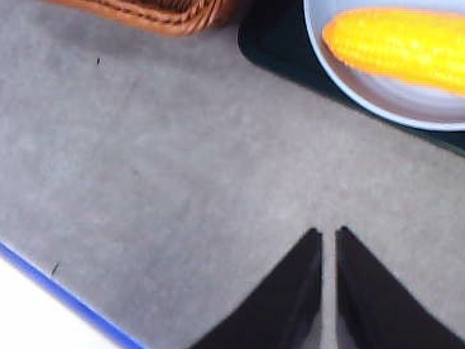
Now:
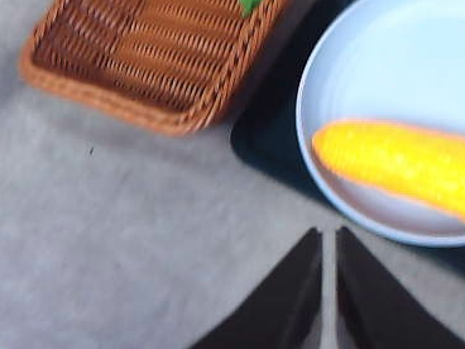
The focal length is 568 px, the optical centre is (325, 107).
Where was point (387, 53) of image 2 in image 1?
out of view
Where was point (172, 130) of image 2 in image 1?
[175, 30]
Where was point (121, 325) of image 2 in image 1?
[145, 228]
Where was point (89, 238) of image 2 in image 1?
[104, 147]
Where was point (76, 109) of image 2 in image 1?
[78, 19]
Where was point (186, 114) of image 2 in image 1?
[188, 12]
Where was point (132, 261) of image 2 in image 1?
[149, 166]
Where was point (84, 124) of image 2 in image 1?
[87, 34]
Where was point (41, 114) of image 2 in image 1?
[43, 27]
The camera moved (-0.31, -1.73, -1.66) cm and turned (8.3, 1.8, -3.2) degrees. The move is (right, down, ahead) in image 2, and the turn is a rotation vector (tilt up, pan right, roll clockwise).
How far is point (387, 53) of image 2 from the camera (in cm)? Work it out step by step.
In image 1: out of view, so can't triangulate
Estimated depth ≈ 42.4 cm
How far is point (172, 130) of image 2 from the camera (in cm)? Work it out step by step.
In image 1: (175, 30)
Lens distortion: small
With the camera's turn undone = (175, 30) rotated by (-8.3, -1.8, 3.2) degrees = (160, 104)
Shift in y = 104 - 130 = -26 px
Pixels from centre = 104 - 107 = -3 px
Depth = (focal length * move down - pixels from centre * move ahead) / shift = (568 * (-1.73) - (-3) * (-1.66)) / (-26) = (-982.64 - 4.98) / (-26) = -987.62 / (-26) = 38.0 cm
